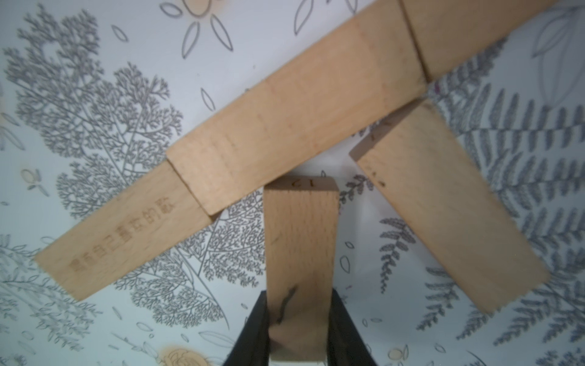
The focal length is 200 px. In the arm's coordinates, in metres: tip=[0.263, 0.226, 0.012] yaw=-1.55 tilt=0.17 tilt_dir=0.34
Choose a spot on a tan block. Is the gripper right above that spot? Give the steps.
Tan block: pixel (300, 241)
Spot straight below the gripper: (296, 301)
Gap right in the image: about 0.002 m
Gap up in the image: about 0.039 m
Image right, in the arm's axes = (cos(yaw), sin(yaw)) = (cos(-1.55), sin(-1.55)) = (0.021, -1.000)
Image up, in the arm's axes = (-sin(yaw), cos(yaw)) = (1.000, 0.021)
Move = gap right * image right + gap up * image up = 0.002 * (0.021, -1.000) + 0.039 * (1.000, 0.021) = (0.039, -0.001) m
Target = tip + move = (0.263, 0.226) + (0.039, -0.001) = (0.302, 0.225) m
Length of the move = sqrt(0.039^2 + (-0.001)^2) = 0.039 m
Lined up (within 0.02 m)? 0.039 >= 0.02, so no
